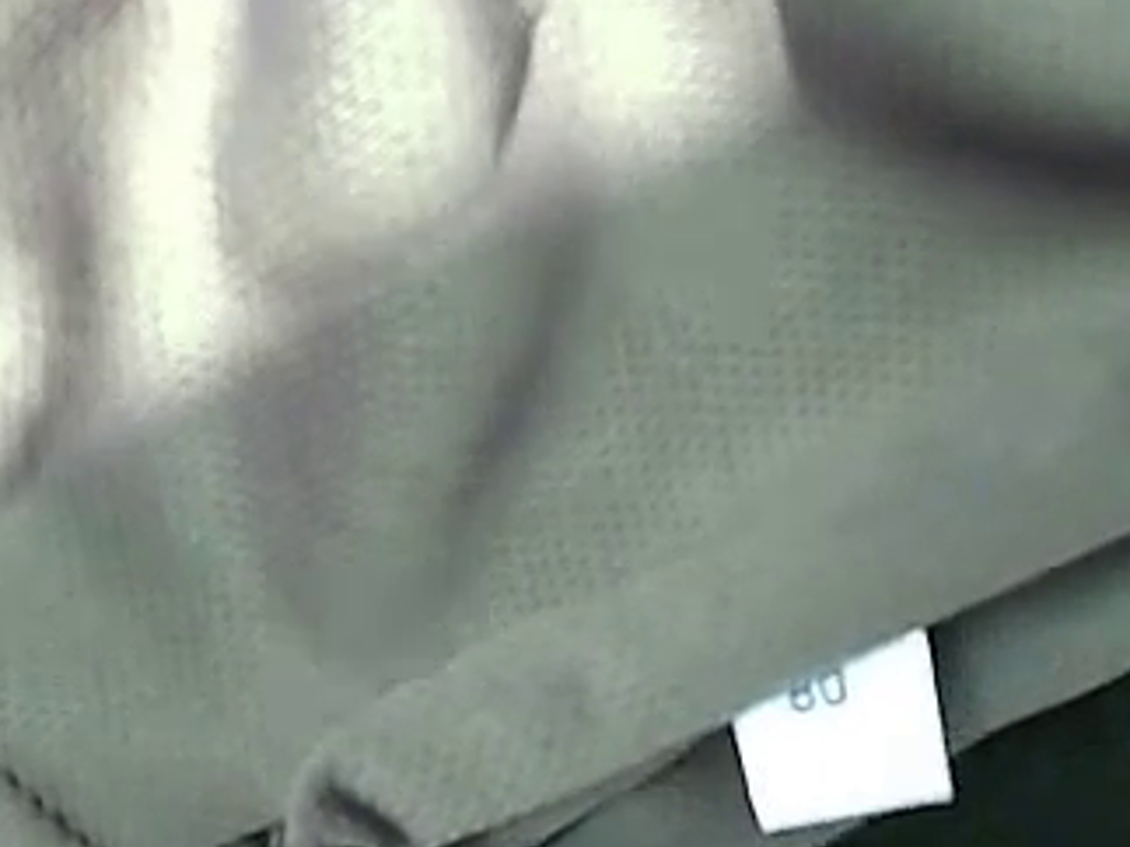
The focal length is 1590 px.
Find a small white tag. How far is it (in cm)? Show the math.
Position in the image: (795, 743)
Edges: (741, 751), (941, 715)
Size in pixels = √((941 - 741)² + (751 - 715)²) = 203 px
Actual size ≈ 1.6 cm
Distance = focal length × actual size / size in pixels = 1590 × 1.6 / 203 = 12.5 cm
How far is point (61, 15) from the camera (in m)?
0.105
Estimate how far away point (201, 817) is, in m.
0.129
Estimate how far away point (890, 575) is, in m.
0.125
